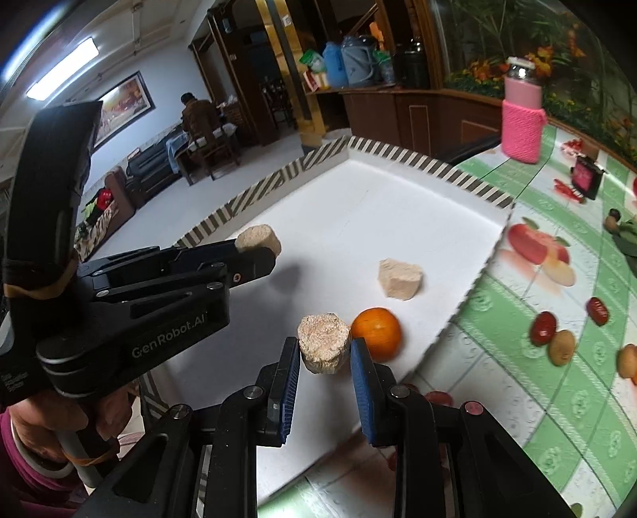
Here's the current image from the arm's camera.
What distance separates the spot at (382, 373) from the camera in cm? 9.1 cm
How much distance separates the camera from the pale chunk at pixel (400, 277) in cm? 16.1 cm
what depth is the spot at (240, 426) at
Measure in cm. 6.1 cm
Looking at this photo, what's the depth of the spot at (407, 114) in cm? 105.1 cm
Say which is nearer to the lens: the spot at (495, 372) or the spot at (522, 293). the spot at (495, 372)
